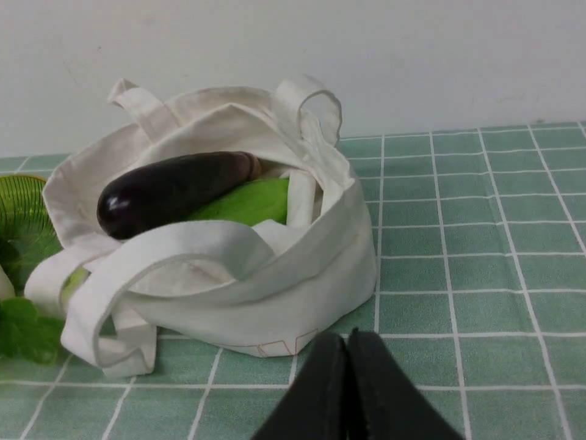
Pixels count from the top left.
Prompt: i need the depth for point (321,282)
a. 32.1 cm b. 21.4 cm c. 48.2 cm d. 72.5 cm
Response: a

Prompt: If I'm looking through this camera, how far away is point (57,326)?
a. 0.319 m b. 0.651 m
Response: a

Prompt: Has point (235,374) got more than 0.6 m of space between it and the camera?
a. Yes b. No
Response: b

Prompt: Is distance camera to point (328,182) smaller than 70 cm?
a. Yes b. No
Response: a

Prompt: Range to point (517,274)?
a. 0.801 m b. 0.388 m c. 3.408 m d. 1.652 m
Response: b

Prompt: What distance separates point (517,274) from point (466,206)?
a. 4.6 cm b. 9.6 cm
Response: b

